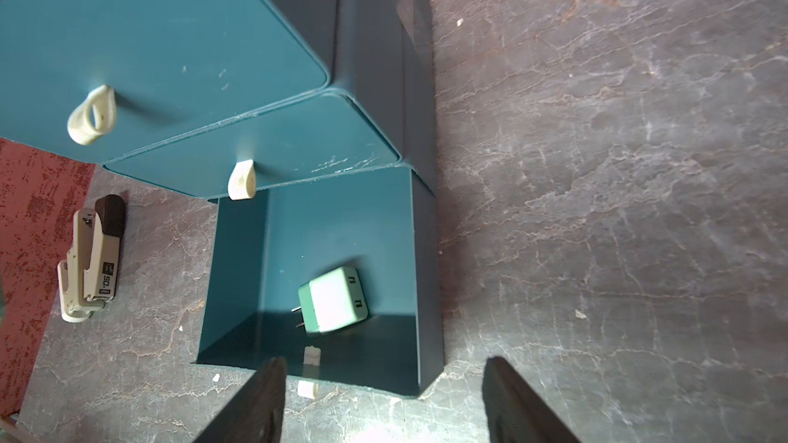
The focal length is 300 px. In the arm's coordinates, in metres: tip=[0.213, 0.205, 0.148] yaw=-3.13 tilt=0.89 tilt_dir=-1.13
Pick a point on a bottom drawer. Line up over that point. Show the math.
Bottom drawer: at (359, 221)
Spot straight below the gripper: (471, 341)
Offset right in the picture ≈ -0.090 m
Offset up in the picture ≈ 0.090 m
Picture right, in the arm's axes = (cos(yaw), sin(yaw)) = (cos(-3.13), sin(-3.13)) = (-1.000, -0.012)
Picture up, in the arm's axes = (-sin(yaw), cos(yaw)) = (0.012, -1.000)
Move = offset right × picture right + offset up × picture up = -0.090 × (-1.000, -0.012) + 0.090 × (0.012, -1.000) = (0.091, -0.089) m
Goal = tip + move = (0.213, 0.205) + (0.091, -0.089) = (0.304, 0.116) m
Distance to move = √(0.091² + (-0.089)²) = 0.127 m
Lined up before moving (within 0.02 m)? 0.127 ≥ 0.02, so no
